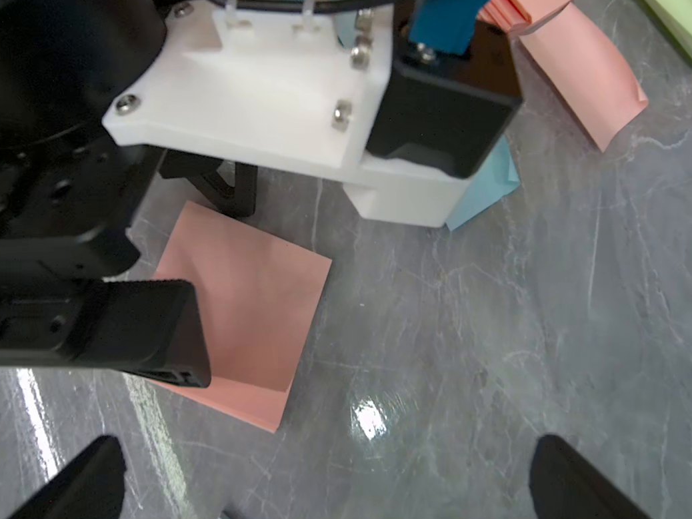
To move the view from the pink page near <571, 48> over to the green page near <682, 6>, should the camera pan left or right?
Right.
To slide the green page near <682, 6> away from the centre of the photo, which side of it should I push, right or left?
Left.
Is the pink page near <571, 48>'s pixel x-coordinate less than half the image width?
No.
